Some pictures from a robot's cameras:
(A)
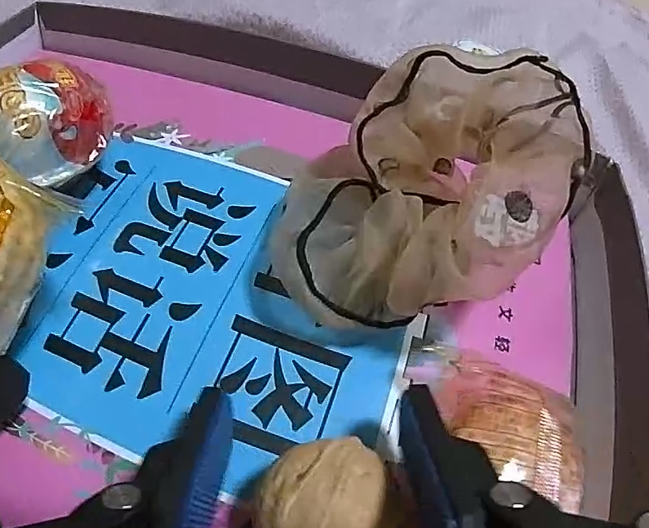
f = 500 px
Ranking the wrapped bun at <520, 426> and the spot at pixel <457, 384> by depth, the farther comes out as the spot at pixel <457, 384>.
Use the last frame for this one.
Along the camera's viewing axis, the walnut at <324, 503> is 9.6cm out.
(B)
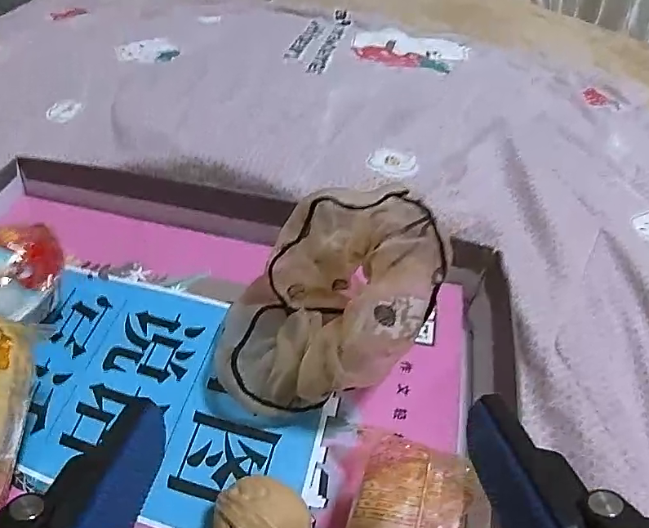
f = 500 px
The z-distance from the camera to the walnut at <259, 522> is 14.6cm.
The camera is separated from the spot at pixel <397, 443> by 17.4cm.
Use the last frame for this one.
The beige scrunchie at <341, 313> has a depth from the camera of 19.8cm.
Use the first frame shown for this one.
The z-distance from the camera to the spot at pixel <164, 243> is 16.5cm.
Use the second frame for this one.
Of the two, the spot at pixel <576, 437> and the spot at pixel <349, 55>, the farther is the spot at pixel <349, 55>.
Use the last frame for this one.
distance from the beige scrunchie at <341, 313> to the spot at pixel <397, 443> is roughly 5.6cm
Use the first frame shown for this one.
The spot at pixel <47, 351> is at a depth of 13.4cm.
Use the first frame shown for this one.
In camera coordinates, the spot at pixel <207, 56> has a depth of 21.9cm.
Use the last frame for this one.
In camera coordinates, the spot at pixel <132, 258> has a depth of 26.5cm.
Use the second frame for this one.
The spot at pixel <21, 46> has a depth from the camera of 48.9cm.
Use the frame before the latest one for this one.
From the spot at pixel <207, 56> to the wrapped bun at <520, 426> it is 20.3cm.
